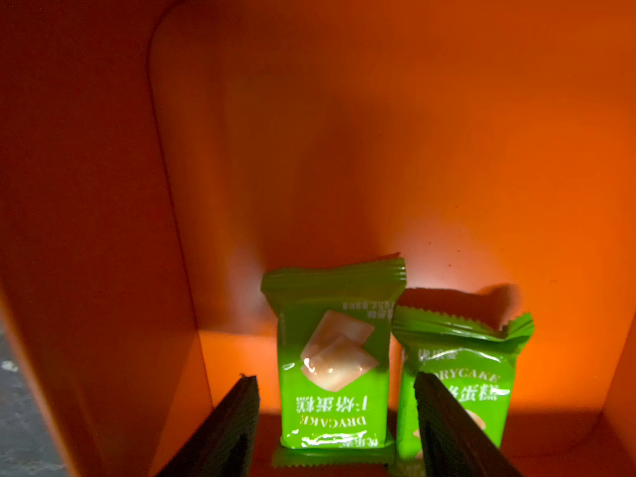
1. The shallow orange plastic tray @ column 190, row 146 lands on which side, right or left, if the image is flipped side-to-side?
right
2. After spinning the image a half circle, would the shallow orange plastic tray @ column 190, row 146 lie right or left of centre?
right
